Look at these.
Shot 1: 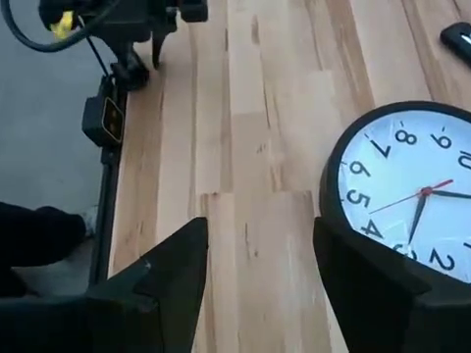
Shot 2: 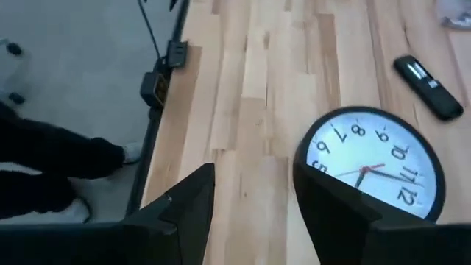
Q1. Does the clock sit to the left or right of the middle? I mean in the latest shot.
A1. right

